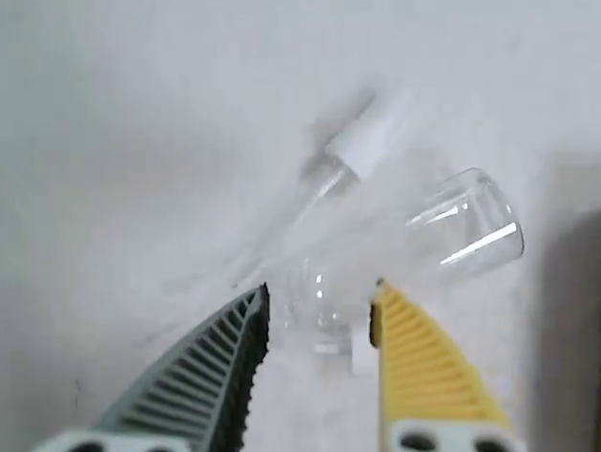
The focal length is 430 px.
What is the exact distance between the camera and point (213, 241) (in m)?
0.20

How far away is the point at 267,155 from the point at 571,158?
13.8cm

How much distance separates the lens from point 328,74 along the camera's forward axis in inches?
7.72

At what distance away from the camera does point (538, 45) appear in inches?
7.60

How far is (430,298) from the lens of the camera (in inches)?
8.01

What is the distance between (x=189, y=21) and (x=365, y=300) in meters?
0.15

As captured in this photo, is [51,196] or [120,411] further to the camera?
[51,196]

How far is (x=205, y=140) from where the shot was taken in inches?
7.85

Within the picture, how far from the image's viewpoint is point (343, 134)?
7.78 inches

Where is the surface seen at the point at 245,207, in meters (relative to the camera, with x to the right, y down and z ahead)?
(-0.026, -0.008, 0.201)

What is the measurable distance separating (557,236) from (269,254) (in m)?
0.13

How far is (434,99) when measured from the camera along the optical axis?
0.20 metres

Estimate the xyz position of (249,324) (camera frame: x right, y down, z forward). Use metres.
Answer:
(-0.014, 0.026, 0.115)

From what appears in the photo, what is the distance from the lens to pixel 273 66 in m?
0.20

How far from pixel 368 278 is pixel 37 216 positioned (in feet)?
0.52
